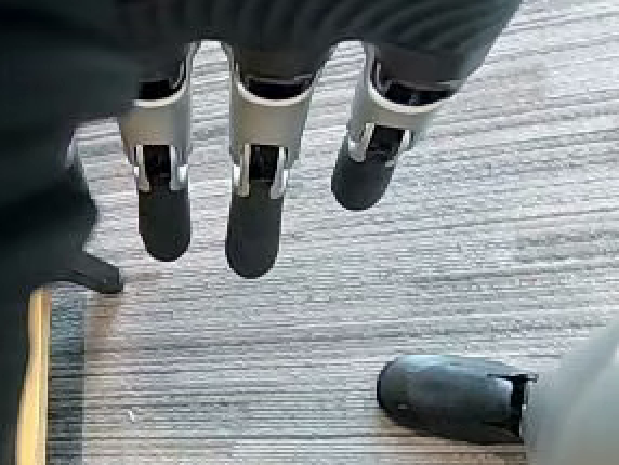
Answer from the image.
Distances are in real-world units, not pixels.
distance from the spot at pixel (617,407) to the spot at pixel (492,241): 40.5 centimetres
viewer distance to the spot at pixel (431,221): 57.2 centimetres
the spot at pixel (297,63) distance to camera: 11.0 centimetres
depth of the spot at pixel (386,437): 54.1 centimetres
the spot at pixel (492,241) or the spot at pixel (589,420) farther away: The spot at pixel (492,241)
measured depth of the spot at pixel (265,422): 55.9 centimetres
